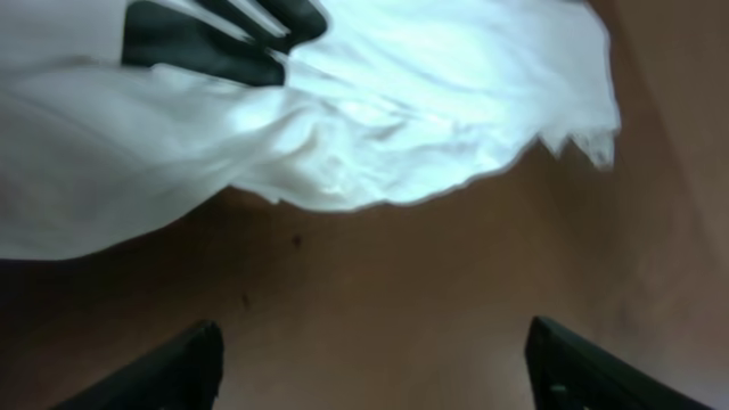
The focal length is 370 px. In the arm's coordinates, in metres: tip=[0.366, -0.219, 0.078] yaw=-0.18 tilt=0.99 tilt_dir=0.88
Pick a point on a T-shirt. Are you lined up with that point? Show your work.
T-shirt: at (341, 114)
Where the gripper would land, going straight down: (243, 337)
Offset right in the image ≈ 0.041 m
Offset up in the image ≈ 0.127 m
Image right, in the arm's axes = (cos(yaw), sin(yaw)) = (cos(-0.18), sin(-0.18)) = (0.984, -0.179)
Image up, in the arm's axes = (-sin(yaw), cos(yaw)) = (0.179, 0.984)
Move = offset right · image right + offset up · image up = 0.041 · (0.984, -0.179) + 0.127 · (0.179, 0.984) = (0.063, 0.118) m
Target = tip + move = (0.366, -0.219) + (0.063, 0.118) = (0.429, -0.101) m
Length of the move = √(0.063² + 0.118²) = 0.134 m
Lined up (within 0.02 m)? 0.134 ≥ 0.02, so no
